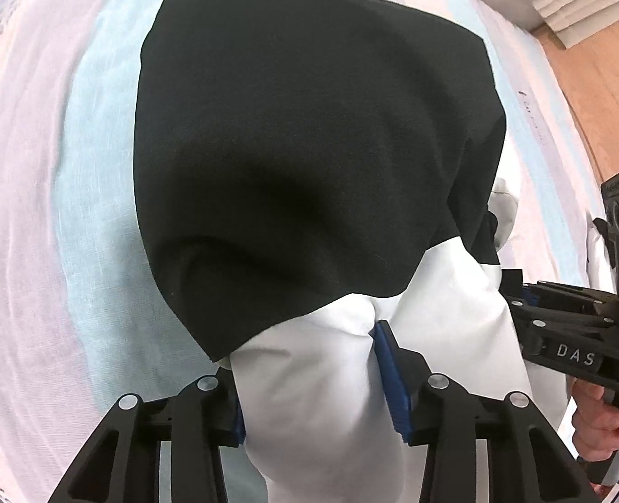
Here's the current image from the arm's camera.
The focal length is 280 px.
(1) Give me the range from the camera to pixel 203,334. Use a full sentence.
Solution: Pixel 203,334 lies at roughly 8.6cm from the camera.
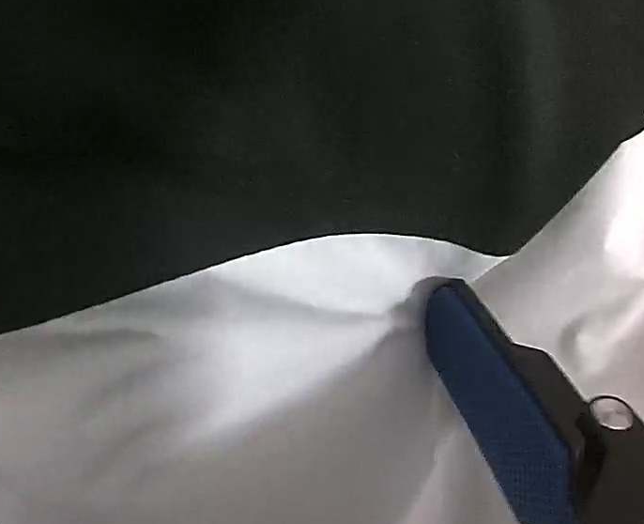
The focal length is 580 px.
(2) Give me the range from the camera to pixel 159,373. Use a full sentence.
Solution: Pixel 159,373 lies at roughly 10.3cm from the camera.
